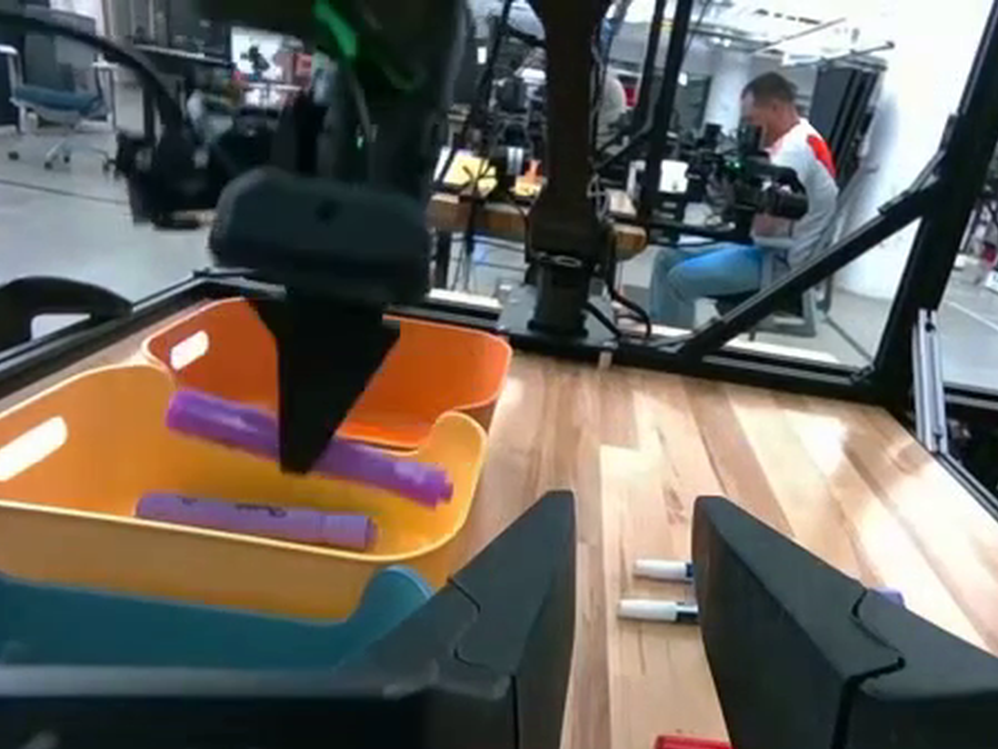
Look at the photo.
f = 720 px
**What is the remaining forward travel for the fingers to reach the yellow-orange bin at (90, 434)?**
Roughly 9.6in.

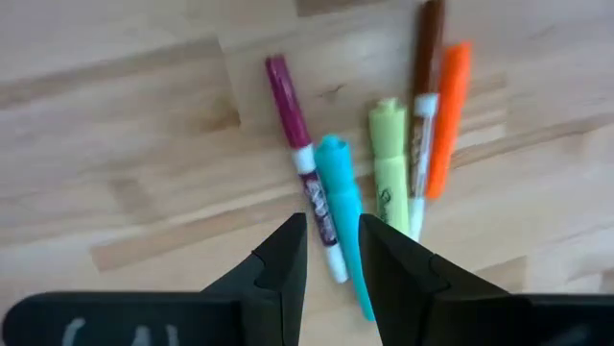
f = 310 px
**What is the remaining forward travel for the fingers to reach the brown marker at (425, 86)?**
Roughly 3.2in.

